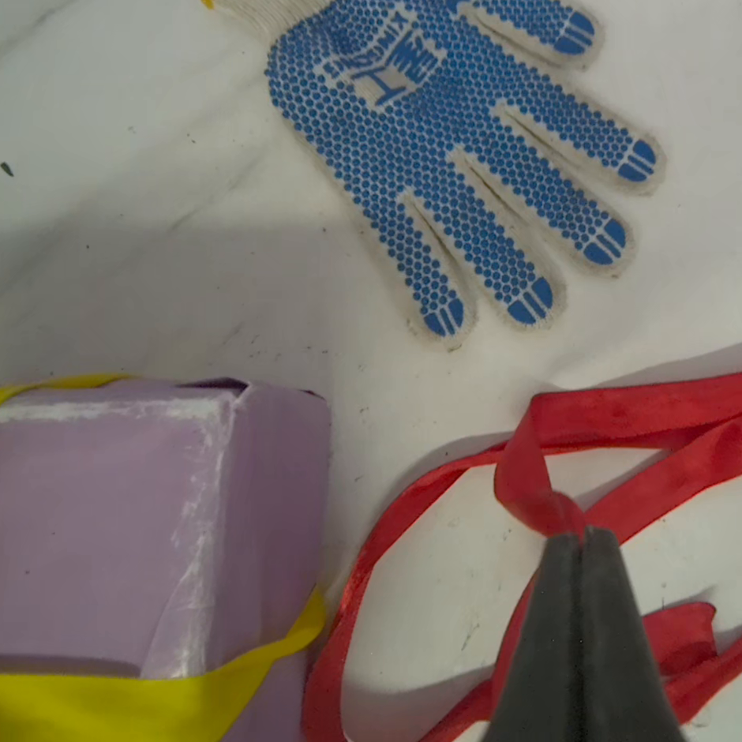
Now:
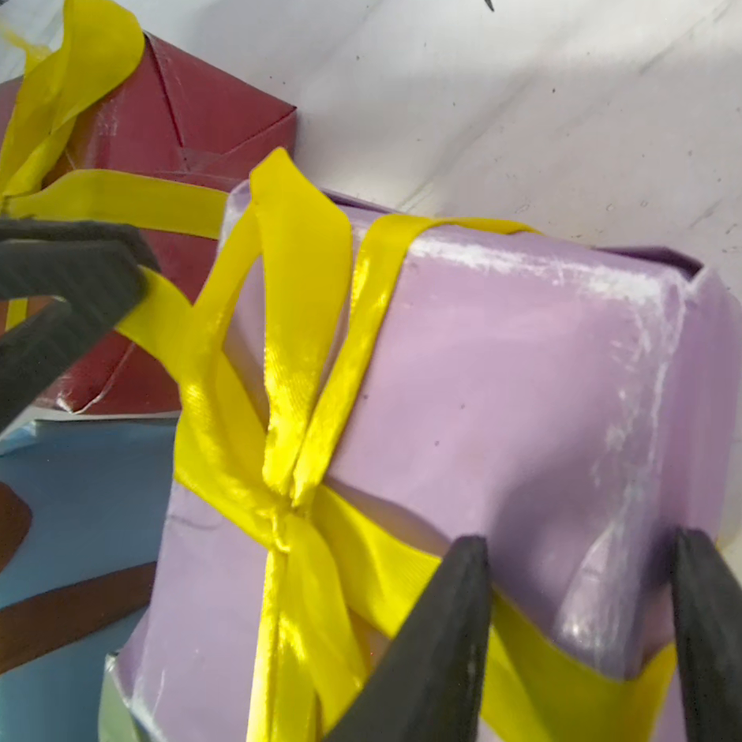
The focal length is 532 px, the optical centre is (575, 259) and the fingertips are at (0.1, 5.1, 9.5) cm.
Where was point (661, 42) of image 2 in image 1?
[188, 205]
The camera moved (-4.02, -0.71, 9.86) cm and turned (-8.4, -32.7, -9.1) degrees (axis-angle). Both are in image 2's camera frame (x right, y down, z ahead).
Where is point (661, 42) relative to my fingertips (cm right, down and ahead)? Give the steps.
In image 1: (188, 205)
Lens distortion: small
With the camera's turn undone = (188, 205) rotated by (8.4, 32.7, 9.1) degrees = (555, 112)
Disparity in x = 555 − 661 = -106 px
Pixels from centre = 555 − 575 = -20 px
Depth = (focal length × move right − pixels from centre × move ahead) ÷ disparity = (532 × (-4.02) − (-20) × 9.86) ÷ (-106) = (-2138.64 − (-197.2)) ÷ (-106) = -1941.44 ÷ (-106) = 18.3 cm
Right of the camera ≈ 3.0 cm
Down from the camera ≈ -7.0 cm
From the fingertips = (right, down, depth) − fingertips = (3.0, -7.0, 18.3) − (0.1, 5.1, 9.5) = (2.9, -12.1, 8.8) cm
Is that point where the fingertips would close? no
